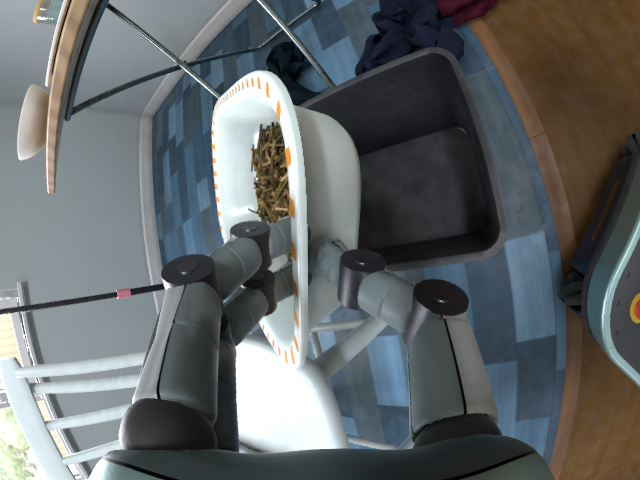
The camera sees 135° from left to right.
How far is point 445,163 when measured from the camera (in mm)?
582

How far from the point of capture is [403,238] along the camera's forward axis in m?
0.660

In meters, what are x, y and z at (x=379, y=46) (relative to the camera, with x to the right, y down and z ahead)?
(0.147, -0.479, 0.540)

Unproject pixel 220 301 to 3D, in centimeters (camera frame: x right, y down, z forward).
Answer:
(-3.1, 1.9, 8.0)

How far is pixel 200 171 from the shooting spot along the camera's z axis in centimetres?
120.5

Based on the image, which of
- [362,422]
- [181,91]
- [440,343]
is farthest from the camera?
[181,91]

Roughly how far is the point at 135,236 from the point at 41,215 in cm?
66.2

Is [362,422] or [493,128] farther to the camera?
[362,422]

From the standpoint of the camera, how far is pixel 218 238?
113.3cm

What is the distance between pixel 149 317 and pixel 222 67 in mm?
1502

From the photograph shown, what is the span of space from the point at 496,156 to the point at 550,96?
0.222 meters

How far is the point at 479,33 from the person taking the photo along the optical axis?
473mm

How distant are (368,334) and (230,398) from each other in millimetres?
395

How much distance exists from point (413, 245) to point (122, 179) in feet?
5.889

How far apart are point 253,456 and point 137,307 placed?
179.0cm

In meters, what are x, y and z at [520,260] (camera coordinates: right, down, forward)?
(0.454, 0.046, 0.495)

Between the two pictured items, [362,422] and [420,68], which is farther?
[362,422]

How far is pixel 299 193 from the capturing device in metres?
0.092

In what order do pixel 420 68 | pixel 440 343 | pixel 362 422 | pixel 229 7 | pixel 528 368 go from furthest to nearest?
pixel 229 7 → pixel 362 422 → pixel 528 368 → pixel 420 68 → pixel 440 343

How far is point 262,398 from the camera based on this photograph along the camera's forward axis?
323mm

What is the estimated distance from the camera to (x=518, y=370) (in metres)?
0.490

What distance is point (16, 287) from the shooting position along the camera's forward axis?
2.514 feet

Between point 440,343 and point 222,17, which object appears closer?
point 440,343
